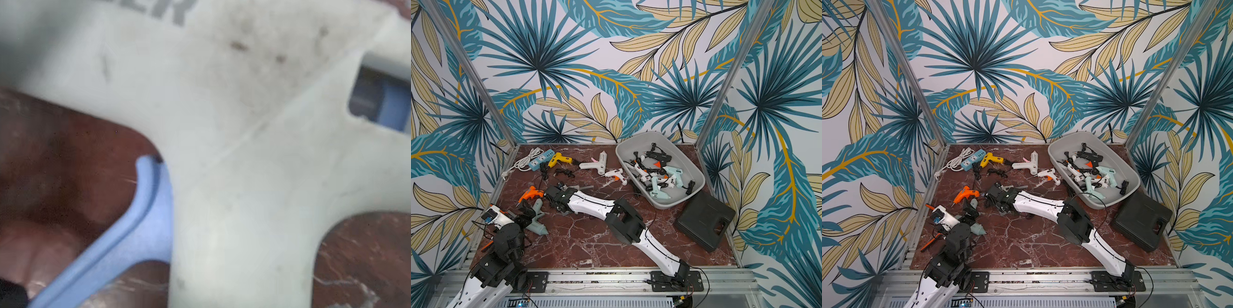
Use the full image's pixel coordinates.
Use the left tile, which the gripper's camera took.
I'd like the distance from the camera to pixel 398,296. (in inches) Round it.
approx. 4 in

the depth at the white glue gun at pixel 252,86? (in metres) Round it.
approx. 0.06 m

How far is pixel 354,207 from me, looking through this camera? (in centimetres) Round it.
approx. 7 cm

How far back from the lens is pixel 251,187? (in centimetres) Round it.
approx. 6 cm

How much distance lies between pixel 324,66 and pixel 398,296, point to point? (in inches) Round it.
approx. 3 in

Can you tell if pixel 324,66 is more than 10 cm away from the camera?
no

